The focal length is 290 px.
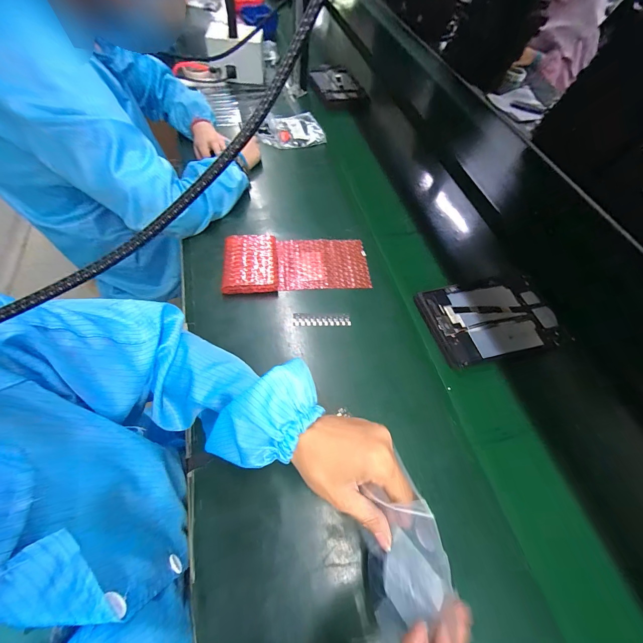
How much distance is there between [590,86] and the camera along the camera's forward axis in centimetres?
69.6

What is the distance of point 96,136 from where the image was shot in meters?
0.433

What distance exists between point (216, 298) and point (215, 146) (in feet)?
1.168

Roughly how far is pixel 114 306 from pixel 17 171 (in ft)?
1.391

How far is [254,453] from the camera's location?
24.2cm

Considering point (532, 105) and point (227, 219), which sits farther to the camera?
point (532, 105)

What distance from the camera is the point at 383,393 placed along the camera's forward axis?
473 mm

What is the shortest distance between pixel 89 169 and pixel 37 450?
47.3 centimetres

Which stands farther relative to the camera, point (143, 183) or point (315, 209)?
point (315, 209)

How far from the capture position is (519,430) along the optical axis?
429 millimetres

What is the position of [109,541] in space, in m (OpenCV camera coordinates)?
(-0.160, 0.166, 0.217)

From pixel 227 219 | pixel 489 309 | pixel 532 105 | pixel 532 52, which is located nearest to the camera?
pixel 489 309

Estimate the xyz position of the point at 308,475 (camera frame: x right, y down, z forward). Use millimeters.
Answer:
(-11, 128, 240)

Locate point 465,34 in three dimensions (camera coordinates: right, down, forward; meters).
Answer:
(0.481, -0.960, 0.963)

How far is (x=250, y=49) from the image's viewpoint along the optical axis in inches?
31.50

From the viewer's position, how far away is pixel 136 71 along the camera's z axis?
0.626 meters

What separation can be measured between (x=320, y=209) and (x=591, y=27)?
1.313m

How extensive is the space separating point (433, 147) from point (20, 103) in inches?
52.09

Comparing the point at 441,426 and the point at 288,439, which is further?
the point at 441,426

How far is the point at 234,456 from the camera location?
27.5cm

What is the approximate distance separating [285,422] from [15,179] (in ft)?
2.106

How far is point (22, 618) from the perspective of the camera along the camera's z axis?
5.85 inches

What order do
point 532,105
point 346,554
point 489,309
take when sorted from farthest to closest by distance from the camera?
point 532,105 > point 489,309 > point 346,554
